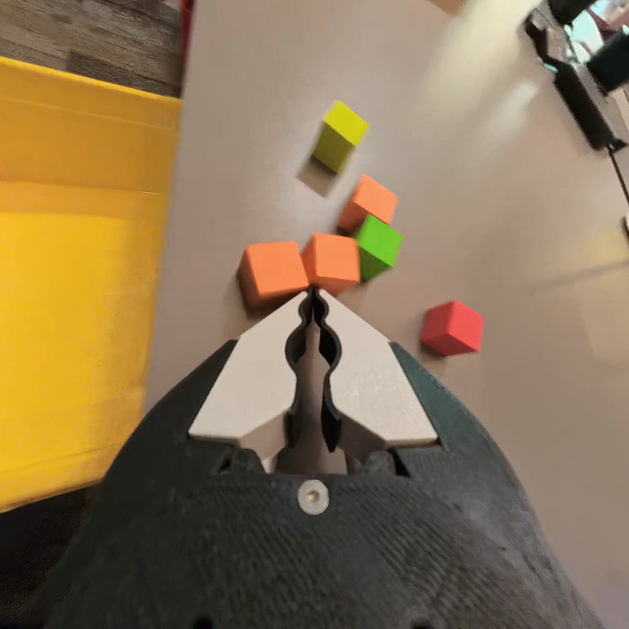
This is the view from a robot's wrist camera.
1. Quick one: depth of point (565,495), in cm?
19 cm
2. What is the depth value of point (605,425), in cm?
23 cm
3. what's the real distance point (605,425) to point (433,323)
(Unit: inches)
8 in
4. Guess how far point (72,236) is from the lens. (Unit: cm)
24 cm
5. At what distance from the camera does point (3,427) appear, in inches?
7 in
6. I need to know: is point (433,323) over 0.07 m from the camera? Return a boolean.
true
